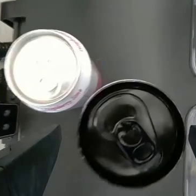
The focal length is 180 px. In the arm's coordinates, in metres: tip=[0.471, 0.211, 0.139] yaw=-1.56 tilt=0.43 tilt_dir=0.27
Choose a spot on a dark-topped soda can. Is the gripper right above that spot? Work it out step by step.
Dark-topped soda can: at (130, 133)
Where the gripper would land: (125, 128)
Offset right in the picture: about 0.004 m
Offset up in the picture: about -0.002 m
Picture right, in the arm's axes = (cos(yaw), sin(yaw)) = (cos(-1.56), sin(-1.56)) = (0.011, -1.000)
Picture up, in the arm's axes = (-sin(yaw), cos(yaw)) = (1.000, 0.011)
Move = offset right * picture right + offset up * picture up = 0.004 * (0.011, -1.000) + (-0.002) * (1.000, 0.011) = (-0.002, -0.004) m
Goal = tip + move = (0.471, 0.211) + (-0.002, -0.004) = (0.469, 0.207) m
Distance to move = sqrt((-0.002)^2 + (-0.004)^2) = 0.004 m
Lined up (within 0.02 m)? 0.004 < 0.02, so yes
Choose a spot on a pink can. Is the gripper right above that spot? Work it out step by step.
Pink can: at (44, 69)
Where the gripper would land: (125, 128)
Offset right in the picture: about -0.062 m
Offset up in the picture: about 0.042 m
Picture right, in the arm's axes = (cos(yaw), sin(yaw)) = (cos(-1.56), sin(-1.56)) = (0.011, -1.000)
Picture up, in the arm's axes = (-sin(yaw), cos(yaw)) = (1.000, 0.011)
Move = offset right * picture right + offset up * picture up = -0.062 * (0.011, -1.000) + 0.042 * (1.000, 0.011) = (0.041, 0.062) m
Goal = tip + move = (0.471, 0.211) + (0.041, 0.062) = (0.512, 0.273) m
Distance to move = sqrt(0.041^2 + 0.062^2) = 0.074 m
Lined up (within 0.02 m)? 0.074 >= 0.02, so no
